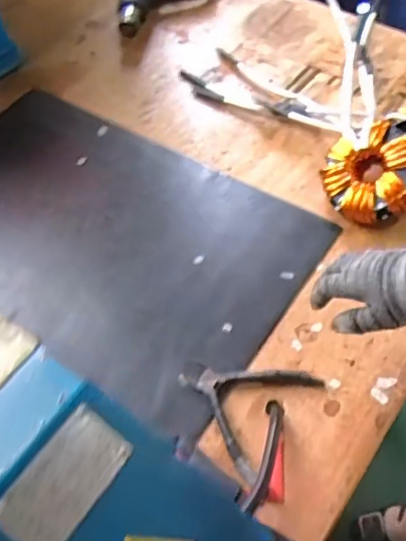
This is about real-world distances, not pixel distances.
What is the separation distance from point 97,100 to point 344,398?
612 mm

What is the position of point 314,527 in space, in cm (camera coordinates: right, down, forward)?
(10.9, 24.6, 56.9)

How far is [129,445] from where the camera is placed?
425 mm

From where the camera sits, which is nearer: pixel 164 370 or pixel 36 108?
pixel 164 370

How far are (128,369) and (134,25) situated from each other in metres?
0.619

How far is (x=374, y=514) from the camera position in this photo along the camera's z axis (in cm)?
118.6

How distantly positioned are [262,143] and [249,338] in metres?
0.321

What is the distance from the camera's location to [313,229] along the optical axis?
0.754 m

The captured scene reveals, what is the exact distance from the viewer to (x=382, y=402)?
0.617 m

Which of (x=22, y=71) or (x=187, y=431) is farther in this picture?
(x=22, y=71)

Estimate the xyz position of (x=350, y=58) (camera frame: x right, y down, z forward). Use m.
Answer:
(0.209, -0.300, 0.775)

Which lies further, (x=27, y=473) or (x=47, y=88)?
(x=47, y=88)

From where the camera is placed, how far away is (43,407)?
41.3cm

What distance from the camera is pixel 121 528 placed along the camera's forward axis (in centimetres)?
41.3

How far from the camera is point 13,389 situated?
424mm

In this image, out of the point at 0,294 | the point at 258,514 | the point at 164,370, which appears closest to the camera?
the point at 258,514

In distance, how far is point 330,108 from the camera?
81.3 cm

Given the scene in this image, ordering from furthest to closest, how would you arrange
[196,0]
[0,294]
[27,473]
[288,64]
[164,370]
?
[196,0], [288,64], [0,294], [164,370], [27,473]

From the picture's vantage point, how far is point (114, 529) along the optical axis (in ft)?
1.348

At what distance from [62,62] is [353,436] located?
783 millimetres

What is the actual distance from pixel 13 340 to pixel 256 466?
0.288 m

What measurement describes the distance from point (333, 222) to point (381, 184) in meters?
0.089

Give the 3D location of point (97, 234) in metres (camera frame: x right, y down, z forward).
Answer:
(-0.139, -0.049, 0.784)
